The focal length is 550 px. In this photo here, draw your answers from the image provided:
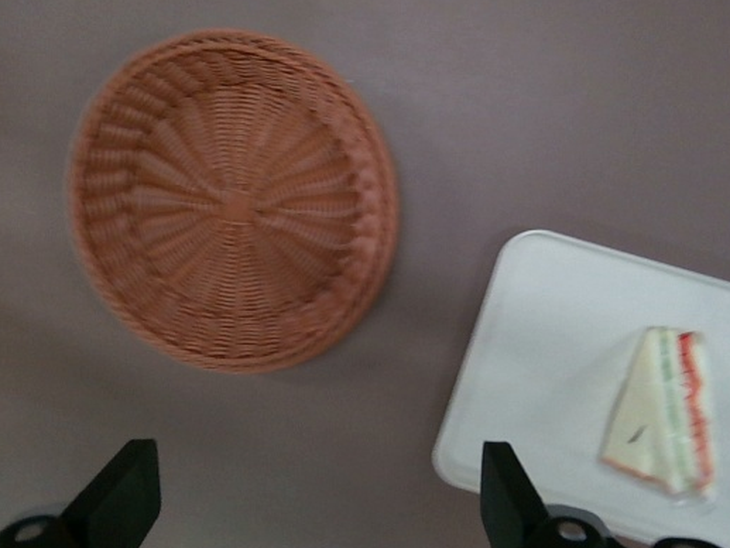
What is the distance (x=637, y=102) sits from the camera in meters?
0.467

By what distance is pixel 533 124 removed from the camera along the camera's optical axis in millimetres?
479

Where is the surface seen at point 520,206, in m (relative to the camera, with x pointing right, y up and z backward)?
(0.140, 0.061, -0.494)

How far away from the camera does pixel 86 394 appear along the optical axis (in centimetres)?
57.7

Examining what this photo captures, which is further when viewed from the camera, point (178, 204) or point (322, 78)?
point (178, 204)

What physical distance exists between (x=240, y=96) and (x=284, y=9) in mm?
86

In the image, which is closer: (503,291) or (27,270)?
(503,291)

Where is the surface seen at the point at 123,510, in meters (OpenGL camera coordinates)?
(-0.056, -0.055, -0.126)

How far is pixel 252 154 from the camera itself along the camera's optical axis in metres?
0.494

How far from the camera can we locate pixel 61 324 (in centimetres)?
56.5

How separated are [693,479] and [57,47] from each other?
730 millimetres

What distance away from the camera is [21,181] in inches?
21.20

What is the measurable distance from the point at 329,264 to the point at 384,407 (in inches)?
6.12

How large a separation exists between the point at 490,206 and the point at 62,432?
50.7cm

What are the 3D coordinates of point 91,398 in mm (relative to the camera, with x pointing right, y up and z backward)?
(-290, -132, -578)

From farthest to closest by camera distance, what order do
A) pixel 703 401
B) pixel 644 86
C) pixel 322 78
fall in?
1. pixel 703 401
2. pixel 644 86
3. pixel 322 78

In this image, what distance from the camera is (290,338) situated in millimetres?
499

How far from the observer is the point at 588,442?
529mm

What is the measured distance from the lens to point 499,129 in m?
0.483

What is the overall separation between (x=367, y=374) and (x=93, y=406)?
0.296 metres

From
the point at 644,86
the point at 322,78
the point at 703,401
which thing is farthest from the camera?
the point at 703,401

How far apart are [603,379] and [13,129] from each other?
2.023 feet

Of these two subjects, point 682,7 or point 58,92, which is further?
point 58,92
